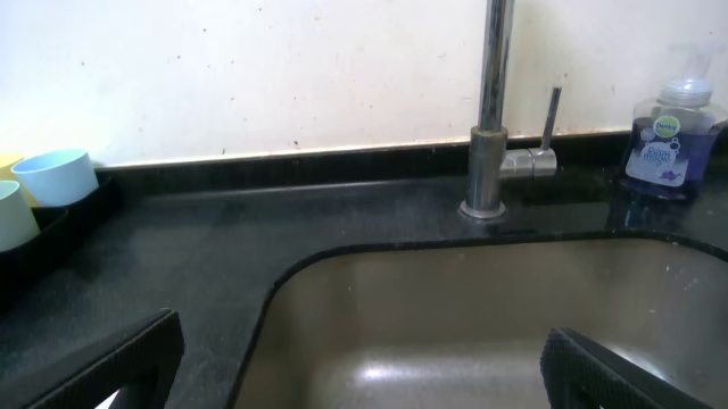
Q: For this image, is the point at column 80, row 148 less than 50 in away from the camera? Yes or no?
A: yes
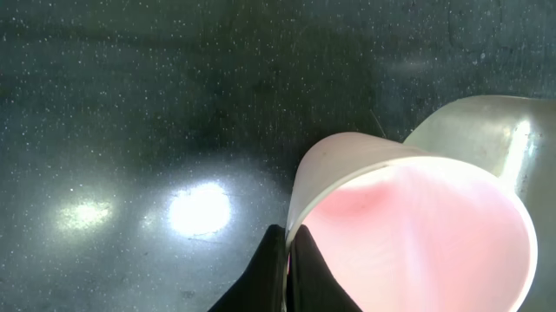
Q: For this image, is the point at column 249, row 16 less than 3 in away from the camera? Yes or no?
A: no
